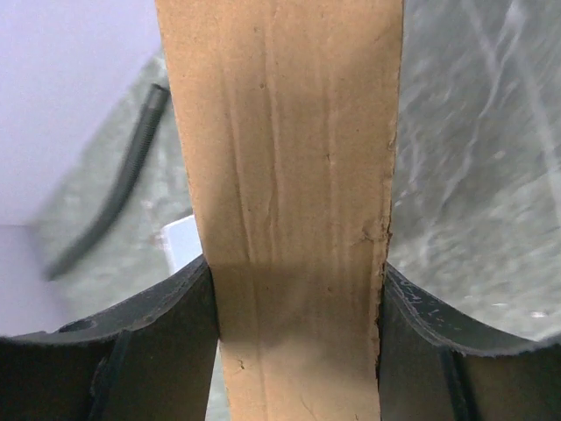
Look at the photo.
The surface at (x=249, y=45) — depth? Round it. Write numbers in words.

nine centimetres

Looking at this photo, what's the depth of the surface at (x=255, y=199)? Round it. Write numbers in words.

eleven centimetres

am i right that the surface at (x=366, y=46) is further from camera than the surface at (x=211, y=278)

no

